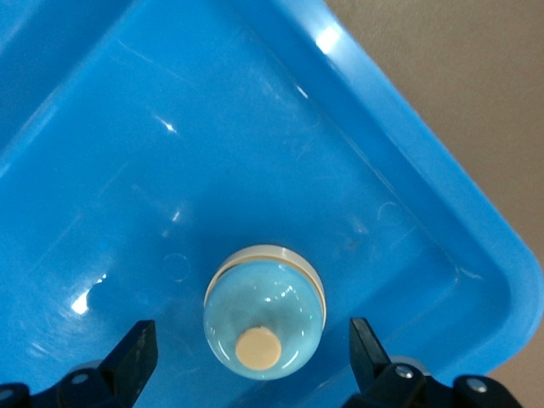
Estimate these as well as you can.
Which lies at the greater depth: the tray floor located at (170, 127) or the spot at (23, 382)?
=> the spot at (23, 382)
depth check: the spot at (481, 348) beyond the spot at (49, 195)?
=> nope
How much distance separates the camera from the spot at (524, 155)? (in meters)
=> approx. 0.163m
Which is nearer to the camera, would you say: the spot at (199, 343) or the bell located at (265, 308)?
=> the bell located at (265, 308)
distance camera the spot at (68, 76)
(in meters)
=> approx. 0.165m
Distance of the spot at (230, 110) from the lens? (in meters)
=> approx. 0.166m
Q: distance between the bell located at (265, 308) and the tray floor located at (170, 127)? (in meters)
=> approx. 0.102m
